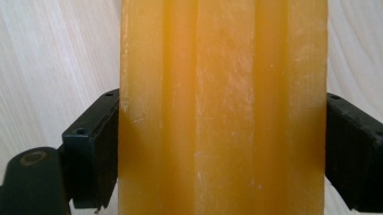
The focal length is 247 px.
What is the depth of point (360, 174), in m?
0.067
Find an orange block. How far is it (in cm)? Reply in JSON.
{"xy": [225, 95], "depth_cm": 7.6}
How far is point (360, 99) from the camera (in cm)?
21.1
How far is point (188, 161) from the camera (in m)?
0.076
